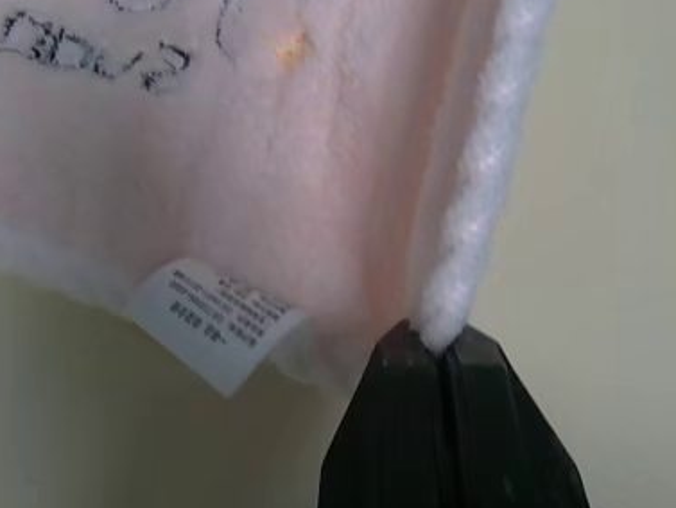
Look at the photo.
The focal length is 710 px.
<question>I'd like the distance from the camera to pixel column 653, row 183. Tell me briefly.</question>
<answer>Looks like 6.8 inches.</answer>
<question>Is it more than 5 inches from the camera to pixel column 370, row 325?</question>
<answer>Yes</answer>
<question>When you look at this picture and think about how far things are from the camera, which would you say is nearer, pixel column 553, row 300 or pixel column 513, row 56? Answer in a sentence.</question>
<answer>It looks like pixel column 513, row 56 is nearer.</answer>
<question>What's the as-the-crow-flies distance from pixel column 653, row 183 to pixel column 546, row 472? Tell me briefly.</question>
<answer>Estimated: 3.9 inches.</answer>
<question>Is pixel column 662, row 29 set back farther from the camera than pixel column 546, row 472?</question>
<answer>Yes</answer>
